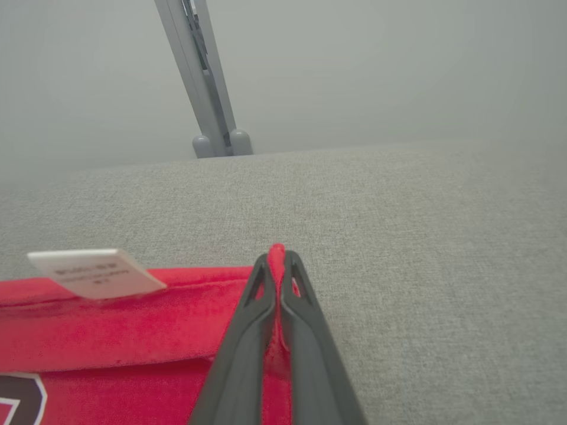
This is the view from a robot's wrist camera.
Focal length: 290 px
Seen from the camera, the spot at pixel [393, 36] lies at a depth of 0.460 m.
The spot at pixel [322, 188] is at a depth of 0.251 m.
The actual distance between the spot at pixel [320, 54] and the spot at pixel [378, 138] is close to 0.200 m.
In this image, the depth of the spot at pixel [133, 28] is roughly 0.461 m.
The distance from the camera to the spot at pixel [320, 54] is 0.484 m.
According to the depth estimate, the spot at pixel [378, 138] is 0.589 m from the camera.
